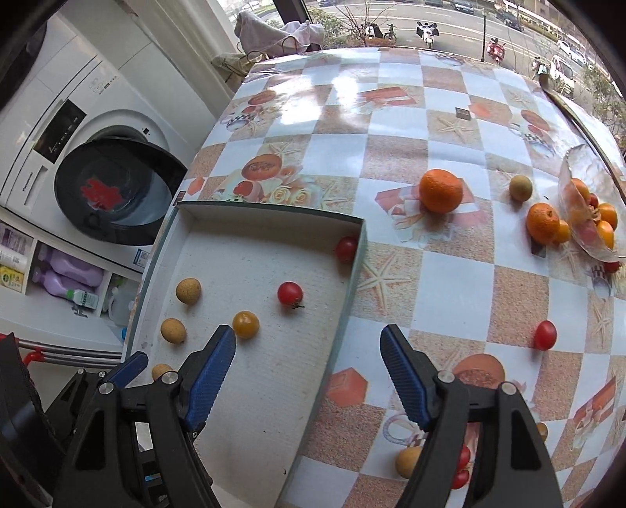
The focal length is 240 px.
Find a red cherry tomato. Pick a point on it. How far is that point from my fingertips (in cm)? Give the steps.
Where the fingertips would meet: pixel (309, 333), depth ≈ 12.9 cm
Red cherry tomato: pixel (290, 293), depth ≈ 18.1 cm
Ahead = object depth - fingertip depth = 18.1 - 12.9 = 5.2 cm
Right of the fingertips ≈ -1.4 cm
Down from the fingertips ≈ -1.7 cm
Straight-line distance = √(ahead² + right² + down²) = √(5.2² + (-1.4)² + (-1.7)²) = 5.6 cm
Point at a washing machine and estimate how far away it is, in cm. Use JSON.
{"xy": [116, 152], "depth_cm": 37.6}
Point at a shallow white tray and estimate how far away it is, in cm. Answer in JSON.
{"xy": [242, 249], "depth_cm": 22.7}
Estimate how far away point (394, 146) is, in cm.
21.5
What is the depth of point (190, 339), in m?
0.21
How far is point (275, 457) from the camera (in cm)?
15.6
